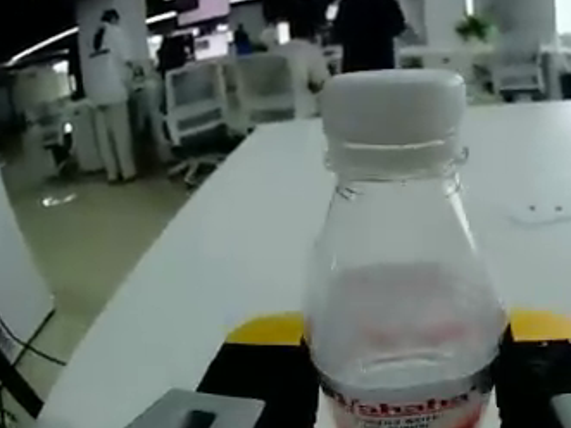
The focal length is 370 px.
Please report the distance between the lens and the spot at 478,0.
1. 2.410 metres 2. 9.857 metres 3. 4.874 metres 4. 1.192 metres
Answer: 3. 4.874 metres
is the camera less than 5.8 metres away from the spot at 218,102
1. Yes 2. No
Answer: 1. Yes
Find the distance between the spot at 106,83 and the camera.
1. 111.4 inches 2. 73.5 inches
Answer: 1. 111.4 inches
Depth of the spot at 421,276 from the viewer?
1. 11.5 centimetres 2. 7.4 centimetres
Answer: 2. 7.4 centimetres
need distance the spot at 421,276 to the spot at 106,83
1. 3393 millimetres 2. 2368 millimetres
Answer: 1. 3393 millimetres
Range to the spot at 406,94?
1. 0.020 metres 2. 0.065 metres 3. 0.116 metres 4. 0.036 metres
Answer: 2. 0.065 metres
